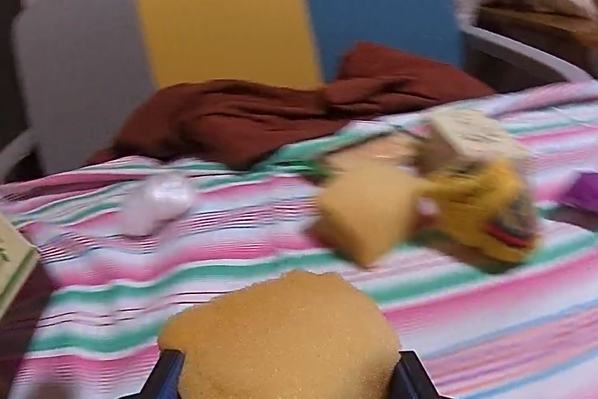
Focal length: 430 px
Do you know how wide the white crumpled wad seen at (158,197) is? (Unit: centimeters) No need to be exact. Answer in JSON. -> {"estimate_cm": 4}
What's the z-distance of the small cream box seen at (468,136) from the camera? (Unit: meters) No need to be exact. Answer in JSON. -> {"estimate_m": 0.28}
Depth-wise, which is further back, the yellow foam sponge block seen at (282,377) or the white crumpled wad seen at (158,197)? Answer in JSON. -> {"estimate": "white crumpled wad"}
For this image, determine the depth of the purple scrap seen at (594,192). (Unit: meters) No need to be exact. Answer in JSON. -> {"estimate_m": 0.24}
